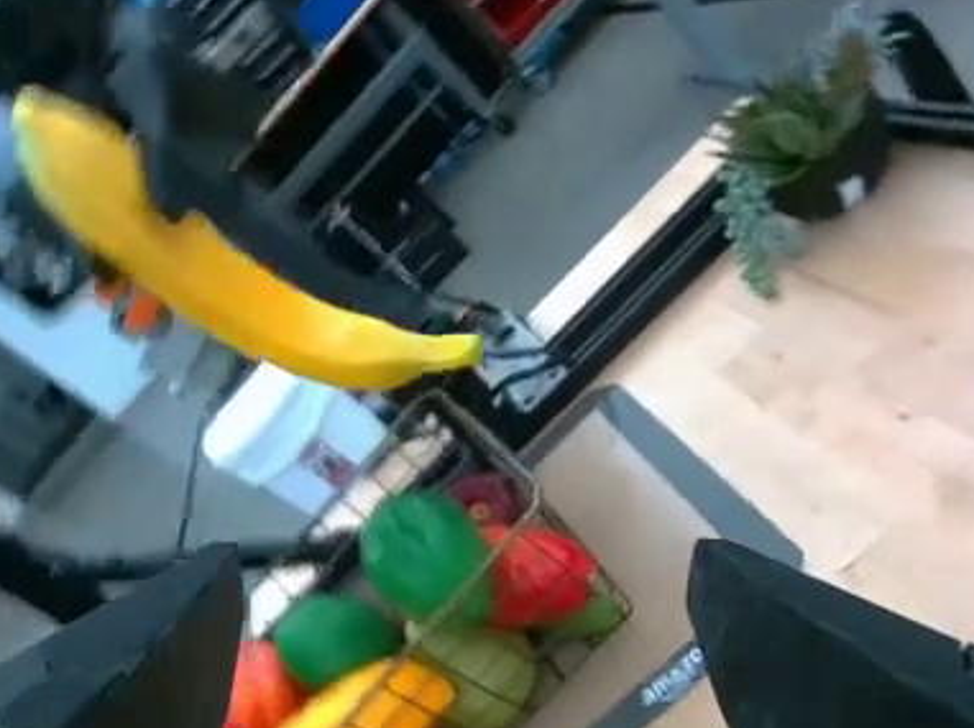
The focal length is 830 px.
### Need to align with the fruit at pixel x=366, y=721: what's my horizontal and vertical correction?
(a) 2 centimetres right; 26 centimetres up
(b) 2 centimetres right; 26 centimetres down
(c) 2 centimetres left; 26 centimetres up
(d) 2 centimetres left; 26 centimetres down
d

### to reach the yellow banana at pixel x=287, y=328 do the jaws go right?
(a) Yes
(b) No
b

### Along the direction of approach, how far does the fruit at pixel x=366, y=721 lie ahead of the tips?
(a) 69 centimetres
(b) 28 centimetres
(c) 44 centimetres
(d) 18 centimetres
b

### Tell me how much farther the gripper must advance to line up with the yellow banana at pixel x=287, y=328.
(a) 6 centimetres
(b) 23 centimetres
(c) 46 centimetres
(d) 11 centimetres
b

